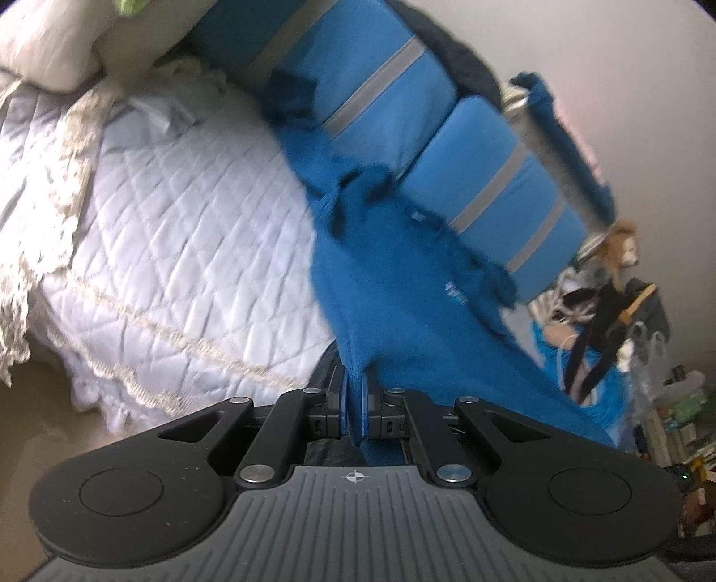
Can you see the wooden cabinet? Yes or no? no
